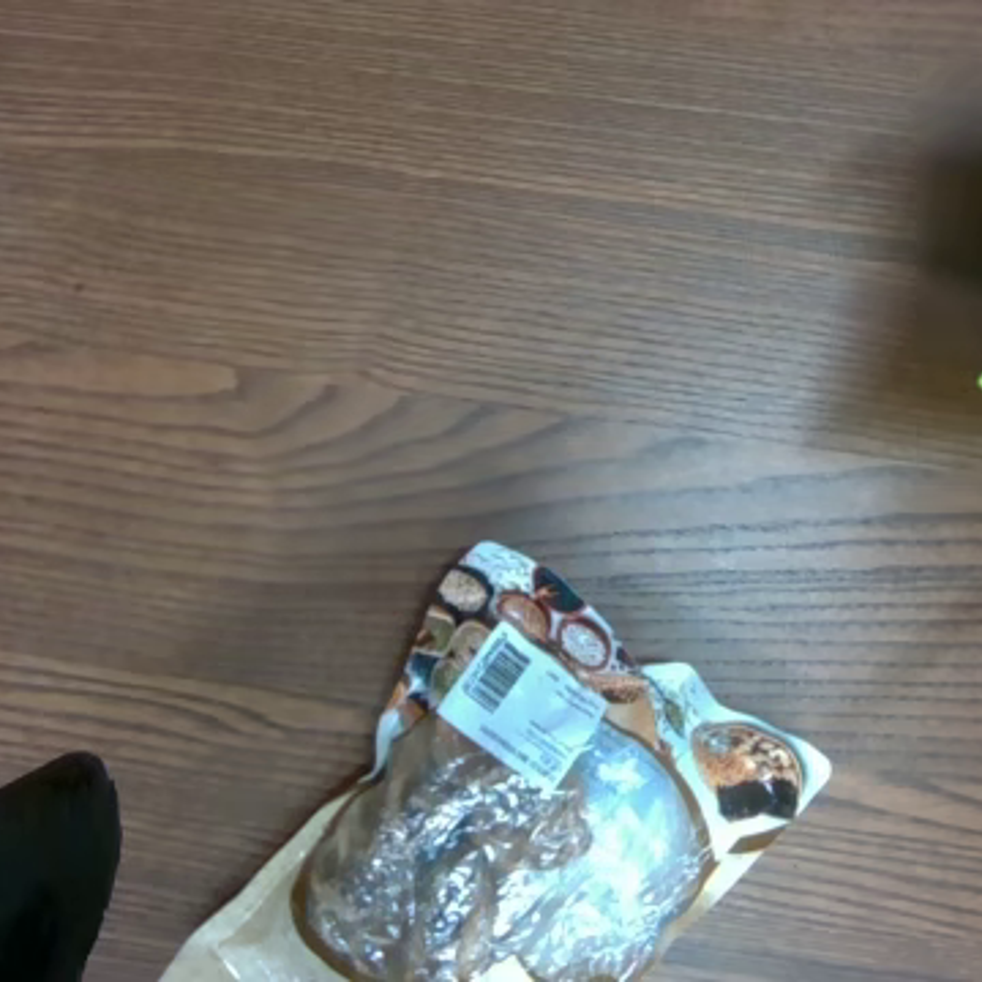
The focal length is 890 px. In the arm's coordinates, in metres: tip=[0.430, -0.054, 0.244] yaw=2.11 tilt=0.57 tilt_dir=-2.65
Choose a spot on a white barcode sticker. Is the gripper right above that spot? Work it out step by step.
White barcode sticker: pixel (522, 707)
Spot straight below the gripper: (550, 657)
Offset right in the picture ~ -0.009 m
Offset up in the picture ~ -0.017 m
Picture right, in the arm's axes = (cos(yaw), sin(yaw)) = (cos(2.11), sin(2.11)) = (-0.513, 0.858)
Picture up, in the arm's axes = (-sin(yaw), cos(yaw)) = (-0.858, -0.513)
Move = offset right * picture right + offset up * picture up = -0.009 * (-0.513, 0.858) + (-0.017) * (-0.858, -0.513) = (0.019, 0.001) m
Target = tip + move = (0.430, -0.054) + (0.019, 0.001) = (0.449, -0.053) m
Distance to move = sqrt(0.019**2 + 0.001**2) = 0.019 m
Lined up (within 0.02 m)? 0.019 < 0.02, so yes
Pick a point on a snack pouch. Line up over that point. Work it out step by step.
Snack pouch: pixel (571, 803)
Spot straight below the gripper: (550, 657)
Offset right in the picture ~ 0.008 m
Offset up in the picture ~ -0.048 m
Picture right, in the arm's axes = (cos(yaw), sin(yaw)) = (cos(2.11), sin(2.11)) = (-0.513, 0.858)
Picture up, in the arm's axes = (-sin(yaw), cos(yaw)) = (-0.858, -0.513)
Move = offset right * picture right + offset up * picture up = 0.008 * (-0.513, 0.858) + (-0.048) * (-0.858, -0.513) = (0.037, 0.031) m
Target = tip + move = (0.430, -0.054) + (0.037, 0.031) = (0.467, -0.023) m
Distance to move = sqrt(0.037**2 + 0.031**2) = 0.048 m
Lined up to begin with (within 0.02 m)? 0.048 >= 0.02, so no
